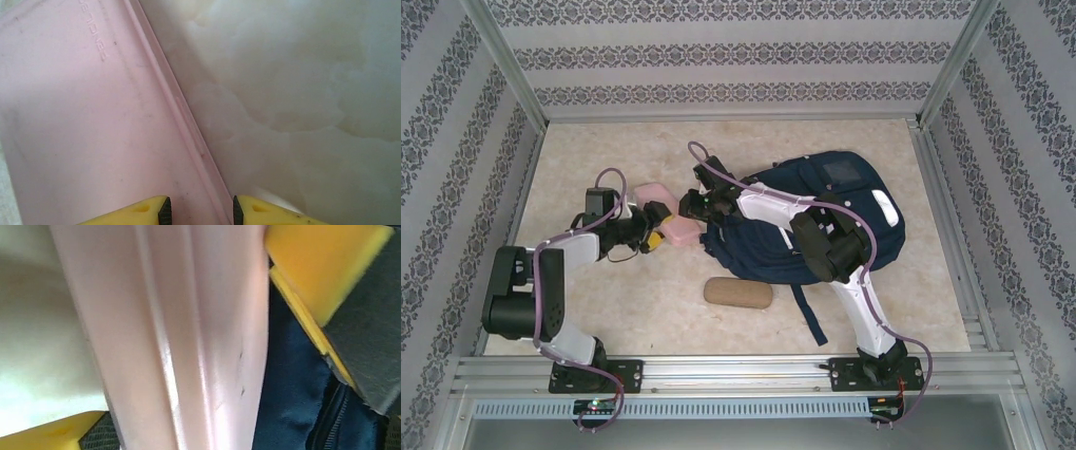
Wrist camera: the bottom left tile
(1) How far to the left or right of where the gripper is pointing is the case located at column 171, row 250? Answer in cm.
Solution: Left by 1.4 cm.
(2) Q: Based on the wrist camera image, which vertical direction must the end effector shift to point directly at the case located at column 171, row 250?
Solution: Up.
